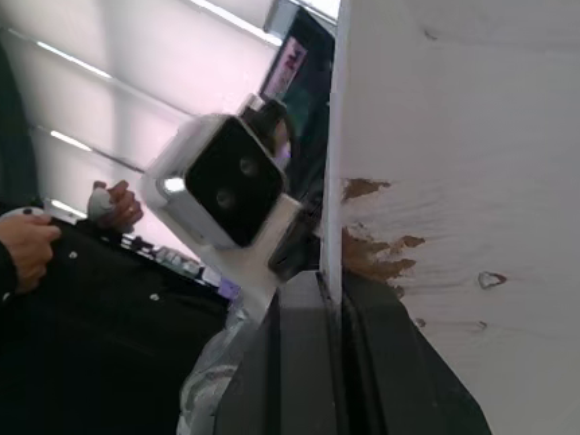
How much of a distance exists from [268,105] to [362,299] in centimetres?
18.5

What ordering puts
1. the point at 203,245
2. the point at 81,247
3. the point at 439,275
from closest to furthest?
the point at 439,275 < the point at 203,245 < the point at 81,247

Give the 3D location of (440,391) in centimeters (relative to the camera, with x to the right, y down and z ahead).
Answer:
(1.9, 2.2, 6.6)

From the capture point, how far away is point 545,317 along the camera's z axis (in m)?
0.136

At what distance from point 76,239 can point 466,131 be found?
0.880m

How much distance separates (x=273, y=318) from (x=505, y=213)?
3.15 inches

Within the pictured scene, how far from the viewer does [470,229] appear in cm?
13.1

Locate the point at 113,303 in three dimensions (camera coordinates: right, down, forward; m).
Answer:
(-0.299, 0.146, 0.887)

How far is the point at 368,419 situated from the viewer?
0.063 meters

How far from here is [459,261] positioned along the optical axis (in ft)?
0.427

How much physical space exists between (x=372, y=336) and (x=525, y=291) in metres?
0.079

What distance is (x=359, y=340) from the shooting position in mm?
72

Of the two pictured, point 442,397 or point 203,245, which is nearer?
point 442,397

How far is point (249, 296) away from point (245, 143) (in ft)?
0.210

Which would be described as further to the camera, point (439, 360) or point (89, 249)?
point (89, 249)

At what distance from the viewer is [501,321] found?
0.441 ft

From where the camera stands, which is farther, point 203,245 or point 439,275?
point 203,245

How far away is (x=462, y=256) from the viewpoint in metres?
0.130

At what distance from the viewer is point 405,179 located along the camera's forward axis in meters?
0.128

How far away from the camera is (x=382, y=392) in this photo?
0.209ft

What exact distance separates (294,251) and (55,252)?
788 millimetres

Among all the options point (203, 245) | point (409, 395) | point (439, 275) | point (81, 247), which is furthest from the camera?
point (81, 247)

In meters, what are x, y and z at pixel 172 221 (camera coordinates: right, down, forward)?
(-0.048, 0.002, 0.217)
